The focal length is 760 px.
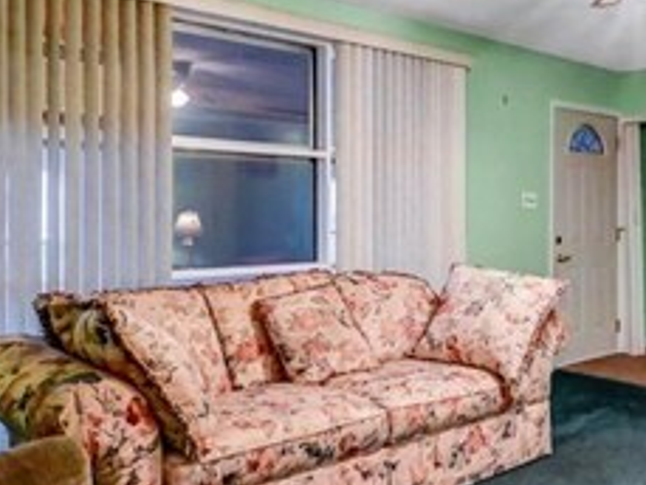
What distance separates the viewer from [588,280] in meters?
5.86

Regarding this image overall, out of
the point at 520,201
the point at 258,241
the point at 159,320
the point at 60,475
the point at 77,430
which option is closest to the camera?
the point at 60,475

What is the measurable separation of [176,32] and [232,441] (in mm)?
2118

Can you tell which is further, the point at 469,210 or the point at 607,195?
the point at 607,195

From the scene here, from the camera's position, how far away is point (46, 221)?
3.48m

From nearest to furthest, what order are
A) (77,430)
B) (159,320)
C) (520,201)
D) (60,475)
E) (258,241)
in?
1. (60,475)
2. (77,430)
3. (159,320)
4. (258,241)
5. (520,201)

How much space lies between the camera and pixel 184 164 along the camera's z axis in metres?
4.02

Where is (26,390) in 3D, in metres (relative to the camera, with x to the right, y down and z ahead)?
(-0.90, 0.46, 2.69)

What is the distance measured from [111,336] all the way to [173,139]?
135cm

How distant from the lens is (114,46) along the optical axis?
11.7 feet

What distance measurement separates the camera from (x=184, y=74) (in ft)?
13.1

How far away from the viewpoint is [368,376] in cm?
351

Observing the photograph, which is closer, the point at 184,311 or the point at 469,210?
the point at 184,311

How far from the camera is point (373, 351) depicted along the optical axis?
12.2 feet

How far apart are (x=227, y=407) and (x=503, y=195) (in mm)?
2837

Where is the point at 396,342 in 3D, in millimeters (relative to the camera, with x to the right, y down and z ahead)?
(399, 498, 3865)

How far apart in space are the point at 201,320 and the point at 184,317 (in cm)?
9

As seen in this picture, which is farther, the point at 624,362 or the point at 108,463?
the point at 624,362

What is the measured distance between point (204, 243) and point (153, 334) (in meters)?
1.33

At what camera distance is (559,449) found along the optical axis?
3.83 m

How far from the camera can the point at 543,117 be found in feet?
17.8

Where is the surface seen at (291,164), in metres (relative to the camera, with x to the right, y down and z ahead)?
(-0.14, -0.45, 4.35)

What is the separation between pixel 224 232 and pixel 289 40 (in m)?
1.11
